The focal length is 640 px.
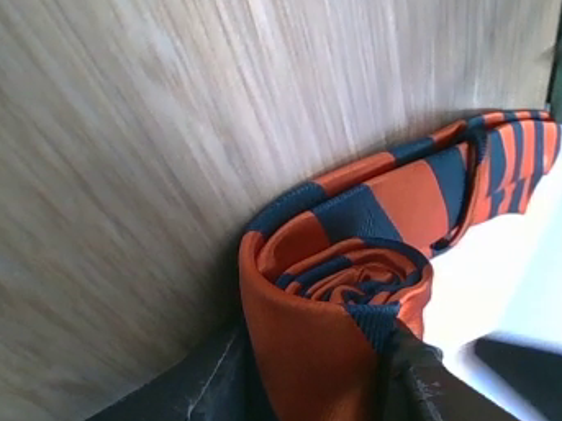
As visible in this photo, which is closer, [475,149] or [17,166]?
[17,166]

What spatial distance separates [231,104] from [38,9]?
0.043 meters

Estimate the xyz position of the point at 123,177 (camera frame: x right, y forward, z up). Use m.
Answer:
(-0.023, 0.098, 0.005)

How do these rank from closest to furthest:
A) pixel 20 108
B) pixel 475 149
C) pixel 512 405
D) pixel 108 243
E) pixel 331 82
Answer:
1. pixel 20 108
2. pixel 108 243
3. pixel 331 82
4. pixel 512 405
5. pixel 475 149

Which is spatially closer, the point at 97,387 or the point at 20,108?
the point at 20,108

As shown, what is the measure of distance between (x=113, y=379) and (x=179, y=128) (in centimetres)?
4.8

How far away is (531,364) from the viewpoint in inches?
6.70

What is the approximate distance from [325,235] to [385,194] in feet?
0.091

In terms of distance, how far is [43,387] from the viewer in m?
0.101

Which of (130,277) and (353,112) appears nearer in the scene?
(130,277)

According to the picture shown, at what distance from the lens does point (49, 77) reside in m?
0.081

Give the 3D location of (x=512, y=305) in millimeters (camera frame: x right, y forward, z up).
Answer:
(269, 724, -110)

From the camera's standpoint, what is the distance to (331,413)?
0.125 metres

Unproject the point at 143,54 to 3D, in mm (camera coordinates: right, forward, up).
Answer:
(-19, 92, 22)

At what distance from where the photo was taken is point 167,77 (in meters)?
0.098

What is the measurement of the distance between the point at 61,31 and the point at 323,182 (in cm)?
8.3

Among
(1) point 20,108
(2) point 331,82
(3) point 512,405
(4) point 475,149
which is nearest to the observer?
(1) point 20,108

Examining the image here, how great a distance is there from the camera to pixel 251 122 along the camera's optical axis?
12.2cm

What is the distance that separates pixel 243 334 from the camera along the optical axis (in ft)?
0.414

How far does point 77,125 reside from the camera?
8.7cm

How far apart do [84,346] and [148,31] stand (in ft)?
0.168

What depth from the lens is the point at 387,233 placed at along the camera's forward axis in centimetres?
17.7

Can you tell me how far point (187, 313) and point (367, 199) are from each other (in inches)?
2.33
